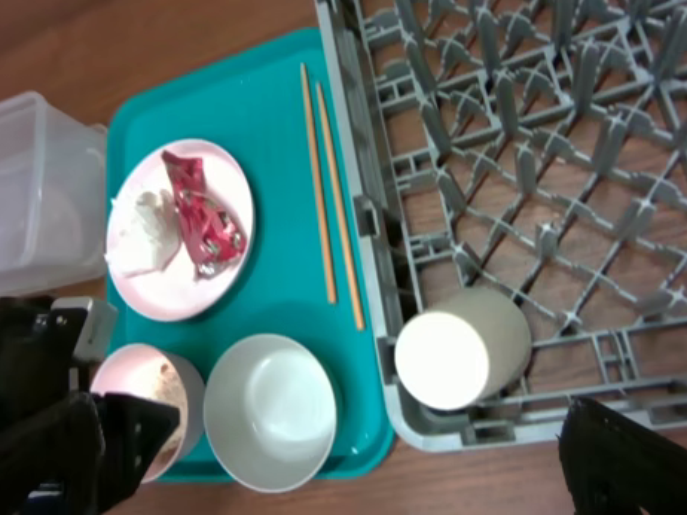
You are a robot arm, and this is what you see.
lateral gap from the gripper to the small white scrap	left: 19 cm
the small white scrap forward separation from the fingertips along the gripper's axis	37 cm
